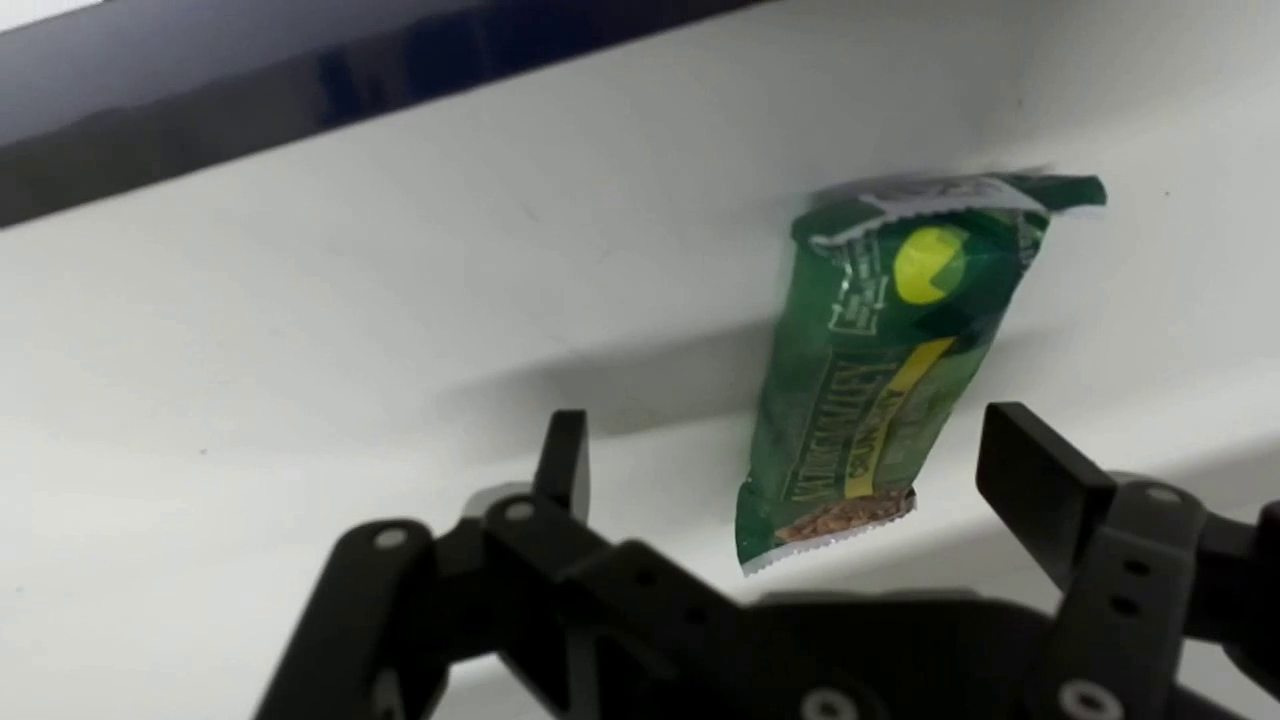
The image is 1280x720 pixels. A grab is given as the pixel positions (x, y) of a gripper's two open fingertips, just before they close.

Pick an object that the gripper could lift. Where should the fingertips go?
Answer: [[663, 476], [953, 429]]

